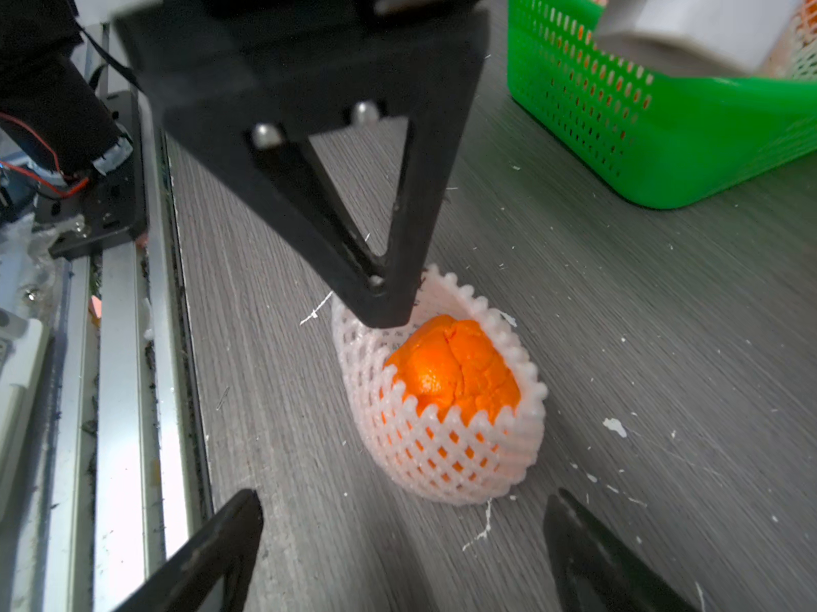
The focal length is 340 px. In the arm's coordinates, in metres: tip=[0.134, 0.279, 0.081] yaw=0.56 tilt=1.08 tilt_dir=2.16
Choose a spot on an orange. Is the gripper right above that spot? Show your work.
Orange: pixel (452, 365)
Where the gripper would land: (417, 529)
Offset right in the image ≈ 0.015 m
Offset up in the image ≈ 0.041 m
Image right, in the arm's axes = (cos(yaw), sin(yaw)) = (cos(0.56), sin(0.56)) = (0.847, 0.531)
Image up, in the arm's axes = (-sin(yaw), cos(yaw)) = (-0.531, 0.847)
Move = offset right × image right + offset up × image up = 0.015 × (0.847, 0.531) + 0.041 × (-0.531, 0.847) = (-0.009, 0.043) m
Target = tip + move = (0.134, 0.279) + (-0.009, 0.043) = (0.125, 0.322) m
Distance to move = √((-0.009)² + 0.043²) = 0.044 m
Lined up (within 0.02 m)? 0.044 ≥ 0.02, so no
